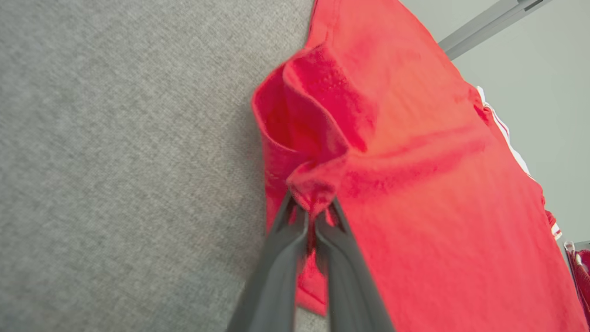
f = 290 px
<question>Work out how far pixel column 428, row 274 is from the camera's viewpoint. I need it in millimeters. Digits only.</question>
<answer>155</answer>
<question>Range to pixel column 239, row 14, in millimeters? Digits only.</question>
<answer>136</answer>
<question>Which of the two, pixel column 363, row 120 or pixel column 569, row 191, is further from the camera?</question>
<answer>pixel column 569, row 191</answer>
